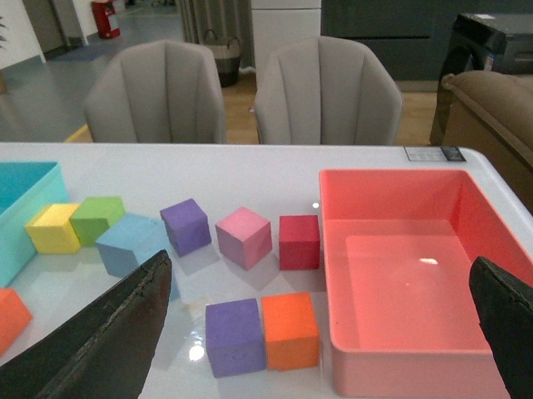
To aim at the orange block located at (291, 330), where should the TCP go, across and up or down? No need to be exact. Reply in plain English. Adjust 1 cm left and 27 cm down.
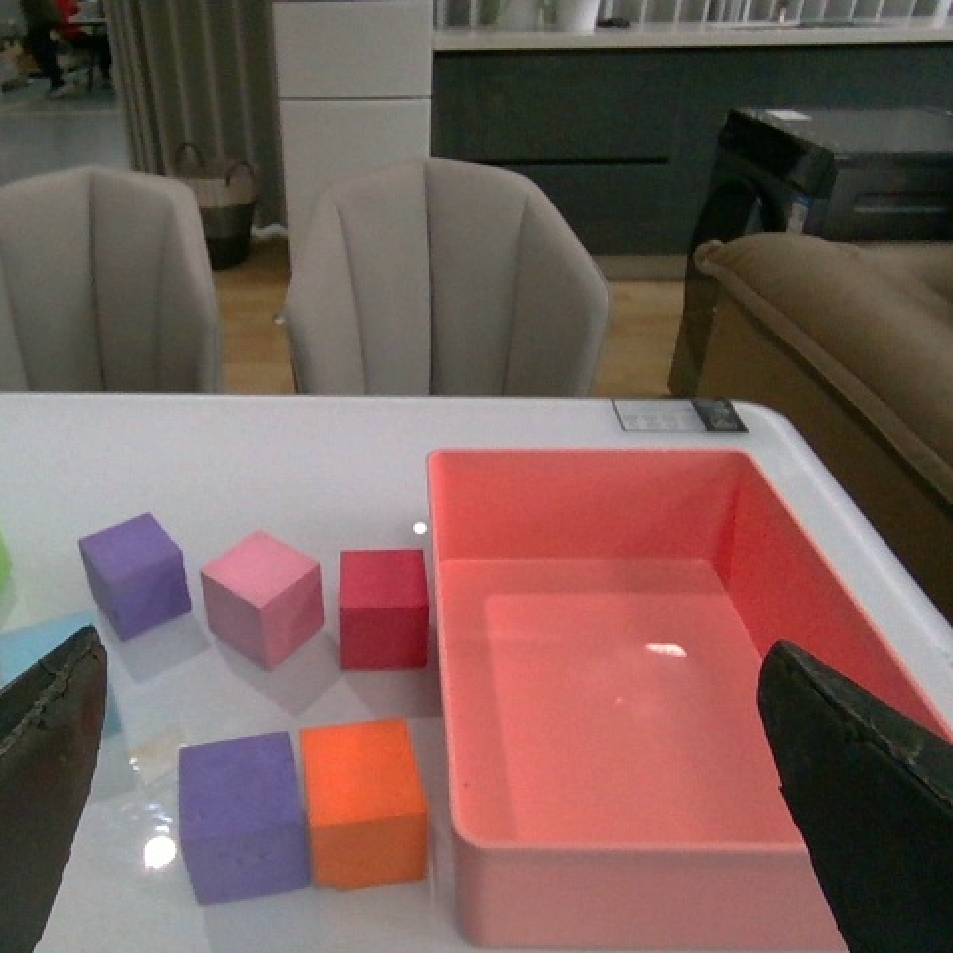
To aim at the purple block located at (245, 834), where should the TCP go, across and up or down? No need to be exact. Reply in plain English. Adjust 7 cm left and 28 cm down.
